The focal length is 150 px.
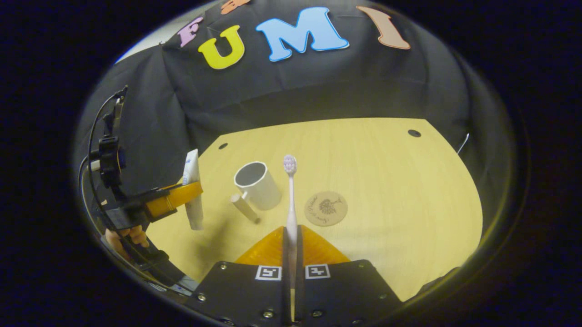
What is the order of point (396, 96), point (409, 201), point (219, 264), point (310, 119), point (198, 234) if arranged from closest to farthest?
point (219, 264)
point (409, 201)
point (198, 234)
point (396, 96)
point (310, 119)

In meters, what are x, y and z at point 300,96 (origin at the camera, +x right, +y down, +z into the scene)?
(0.040, -0.352, 0.568)

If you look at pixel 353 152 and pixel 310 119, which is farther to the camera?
pixel 310 119

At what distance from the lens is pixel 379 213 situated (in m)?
0.24

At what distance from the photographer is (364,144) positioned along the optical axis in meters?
0.43

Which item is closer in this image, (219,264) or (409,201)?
(219,264)

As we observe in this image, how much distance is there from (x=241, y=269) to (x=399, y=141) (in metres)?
0.55

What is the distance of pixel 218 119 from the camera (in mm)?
776

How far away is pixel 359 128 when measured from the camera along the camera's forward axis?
0.51 meters

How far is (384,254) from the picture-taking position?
17.4 cm

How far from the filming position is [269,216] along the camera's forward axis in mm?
305

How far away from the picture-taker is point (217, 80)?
0.58 meters

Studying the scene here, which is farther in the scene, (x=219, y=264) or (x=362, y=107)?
(x=362, y=107)

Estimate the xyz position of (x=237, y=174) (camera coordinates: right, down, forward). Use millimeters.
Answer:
(-113, 17, 294)

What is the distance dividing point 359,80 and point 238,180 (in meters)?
0.57

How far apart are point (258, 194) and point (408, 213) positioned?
32.2cm

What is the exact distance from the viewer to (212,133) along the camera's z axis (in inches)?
34.49

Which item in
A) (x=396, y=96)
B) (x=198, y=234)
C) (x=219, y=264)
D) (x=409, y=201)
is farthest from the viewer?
(x=396, y=96)

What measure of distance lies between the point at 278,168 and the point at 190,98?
0.85m

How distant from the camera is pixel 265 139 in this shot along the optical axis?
0.62 m

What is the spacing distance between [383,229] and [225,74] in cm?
92.3

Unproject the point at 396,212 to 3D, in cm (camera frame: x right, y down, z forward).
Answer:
(22.0, 10.7, 23.1)

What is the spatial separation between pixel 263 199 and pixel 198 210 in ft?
0.45
